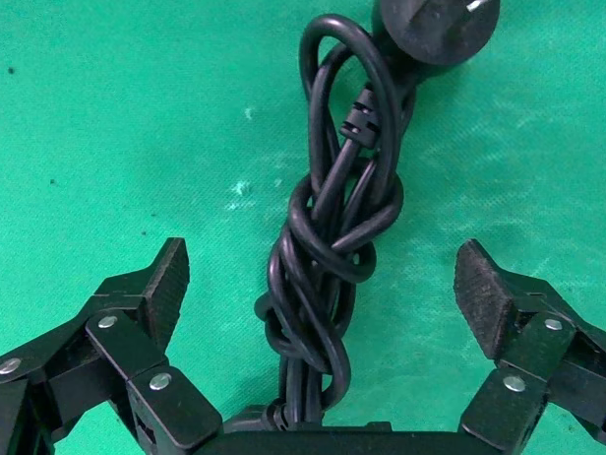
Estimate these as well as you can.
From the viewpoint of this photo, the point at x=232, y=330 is 7.8 in away.
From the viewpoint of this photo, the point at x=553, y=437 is 7.4 in away.
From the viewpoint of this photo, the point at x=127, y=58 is 6.9 in away.
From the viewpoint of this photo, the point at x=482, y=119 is 6.5 in away.
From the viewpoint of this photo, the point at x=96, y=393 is 4.1 in away.
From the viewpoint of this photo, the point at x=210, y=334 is 7.8 in away.
